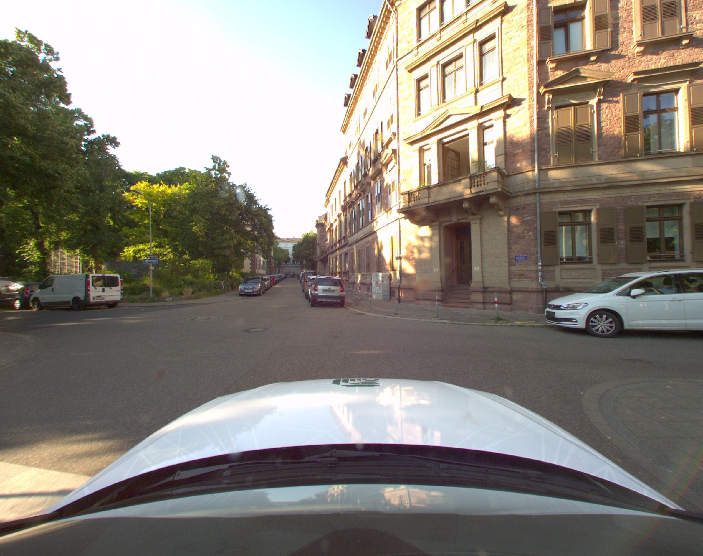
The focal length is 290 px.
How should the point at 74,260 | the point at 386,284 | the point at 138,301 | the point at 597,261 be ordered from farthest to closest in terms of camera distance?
the point at 74,260
the point at 138,301
the point at 386,284
the point at 597,261

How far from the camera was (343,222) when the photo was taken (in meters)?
32.5

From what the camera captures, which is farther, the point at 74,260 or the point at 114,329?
the point at 74,260

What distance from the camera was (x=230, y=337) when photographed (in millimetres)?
7257

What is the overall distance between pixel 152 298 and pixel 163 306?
2.37 m

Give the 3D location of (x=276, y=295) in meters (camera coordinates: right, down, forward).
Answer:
(-6.35, 1.41, 24.35)

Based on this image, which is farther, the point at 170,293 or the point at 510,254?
the point at 170,293

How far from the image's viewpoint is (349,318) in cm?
1073

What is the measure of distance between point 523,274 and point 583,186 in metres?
3.73

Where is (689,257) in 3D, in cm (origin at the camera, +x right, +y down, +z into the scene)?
(1162, -70, 975)

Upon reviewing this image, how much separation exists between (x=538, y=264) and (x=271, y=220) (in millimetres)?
26870

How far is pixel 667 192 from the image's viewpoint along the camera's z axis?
9.85 metres

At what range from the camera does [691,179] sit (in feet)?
31.5

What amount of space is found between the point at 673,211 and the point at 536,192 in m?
4.80

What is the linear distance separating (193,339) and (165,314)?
689 centimetres

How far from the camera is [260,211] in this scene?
30.7 meters

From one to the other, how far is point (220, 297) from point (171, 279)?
3534 mm

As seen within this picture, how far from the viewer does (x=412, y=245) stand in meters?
14.9

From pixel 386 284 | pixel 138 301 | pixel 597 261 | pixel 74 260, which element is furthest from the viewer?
pixel 74 260

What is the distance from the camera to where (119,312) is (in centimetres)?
1426

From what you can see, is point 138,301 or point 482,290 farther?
point 138,301

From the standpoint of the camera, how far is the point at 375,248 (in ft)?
66.7

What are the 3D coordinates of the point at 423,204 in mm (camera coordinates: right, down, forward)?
(3314, -3312, 12908)
